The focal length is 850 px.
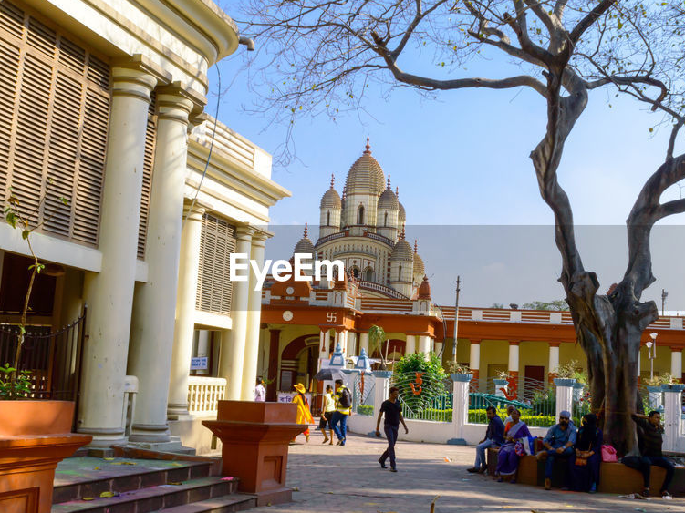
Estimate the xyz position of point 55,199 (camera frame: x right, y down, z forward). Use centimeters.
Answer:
(-315, -63, 952)

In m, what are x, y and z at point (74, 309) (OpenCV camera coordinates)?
(-3.37, 0.67, 10.87)

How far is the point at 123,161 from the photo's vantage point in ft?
33.7

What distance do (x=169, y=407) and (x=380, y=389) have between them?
11988 millimetres

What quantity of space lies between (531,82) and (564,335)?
3111 centimetres

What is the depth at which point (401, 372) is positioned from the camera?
2541cm

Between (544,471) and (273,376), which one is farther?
(273,376)

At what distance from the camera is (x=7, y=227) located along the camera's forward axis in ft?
28.3

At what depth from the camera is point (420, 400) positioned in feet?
78.0

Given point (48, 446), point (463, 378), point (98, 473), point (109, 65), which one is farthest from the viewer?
point (463, 378)

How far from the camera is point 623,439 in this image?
44.1 feet

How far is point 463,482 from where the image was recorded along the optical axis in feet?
44.1

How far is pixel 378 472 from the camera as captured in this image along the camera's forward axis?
14.1 metres

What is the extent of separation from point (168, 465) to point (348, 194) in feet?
181

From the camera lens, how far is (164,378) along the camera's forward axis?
1111 centimetres

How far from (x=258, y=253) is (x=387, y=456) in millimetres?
5504

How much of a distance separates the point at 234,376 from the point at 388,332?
23922 millimetres

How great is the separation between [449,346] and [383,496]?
3638 cm

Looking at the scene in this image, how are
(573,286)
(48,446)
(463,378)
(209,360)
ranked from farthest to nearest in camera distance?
(463,378)
(209,360)
(573,286)
(48,446)

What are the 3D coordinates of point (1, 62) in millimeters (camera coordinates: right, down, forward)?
(-3387, -1930, 8646)

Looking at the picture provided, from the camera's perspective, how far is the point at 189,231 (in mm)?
15104

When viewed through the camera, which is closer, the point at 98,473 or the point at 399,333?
the point at 98,473
